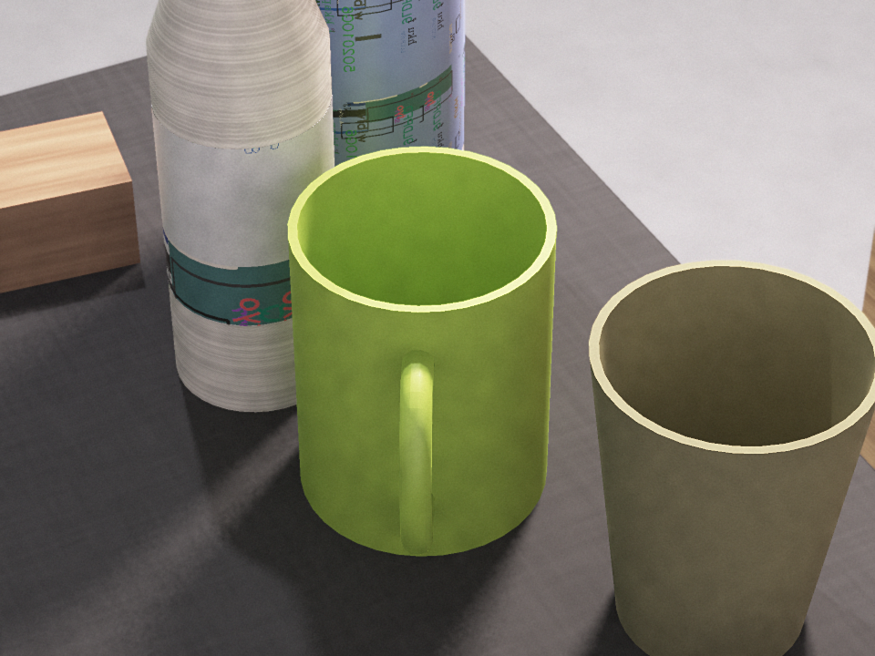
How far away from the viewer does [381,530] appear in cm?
79.0

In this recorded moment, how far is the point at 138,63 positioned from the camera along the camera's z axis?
3.335 ft

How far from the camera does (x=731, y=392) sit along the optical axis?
76.4 cm

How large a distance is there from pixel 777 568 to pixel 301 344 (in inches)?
6.62

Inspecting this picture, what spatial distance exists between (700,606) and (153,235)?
0.981ft

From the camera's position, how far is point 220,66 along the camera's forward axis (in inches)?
29.80

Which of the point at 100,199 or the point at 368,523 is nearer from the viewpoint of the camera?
the point at 368,523

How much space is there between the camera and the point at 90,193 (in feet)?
2.904

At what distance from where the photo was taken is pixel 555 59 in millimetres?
2208

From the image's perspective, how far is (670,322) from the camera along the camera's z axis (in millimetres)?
746

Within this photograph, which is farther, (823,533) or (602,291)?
(602,291)

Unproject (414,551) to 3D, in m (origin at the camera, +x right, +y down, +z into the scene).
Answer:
(-0.007, 0.070, 0.750)

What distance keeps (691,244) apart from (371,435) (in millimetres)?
1261

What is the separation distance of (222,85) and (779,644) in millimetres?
249

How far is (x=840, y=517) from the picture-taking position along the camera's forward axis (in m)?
0.809

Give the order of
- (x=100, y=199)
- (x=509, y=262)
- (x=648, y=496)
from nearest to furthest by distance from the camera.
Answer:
(x=648, y=496) → (x=509, y=262) → (x=100, y=199)

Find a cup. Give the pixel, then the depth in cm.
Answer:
(717, 507), 69.4 cm

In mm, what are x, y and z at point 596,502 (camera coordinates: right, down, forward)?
(54, 59, 814)
